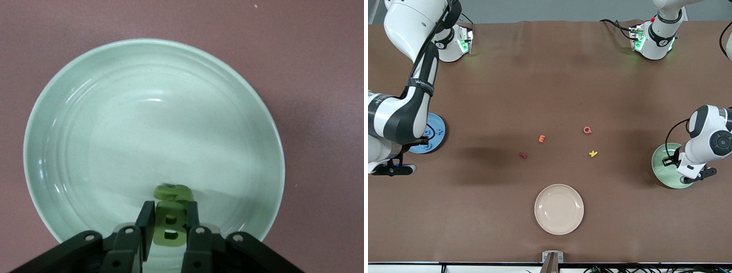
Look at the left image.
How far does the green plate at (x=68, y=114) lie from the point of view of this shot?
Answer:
approximately 6.9 inches
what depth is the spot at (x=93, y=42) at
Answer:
approximately 6.8 inches
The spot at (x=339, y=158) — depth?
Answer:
approximately 7.0 inches
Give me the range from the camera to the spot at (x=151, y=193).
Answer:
approximately 7.7 inches
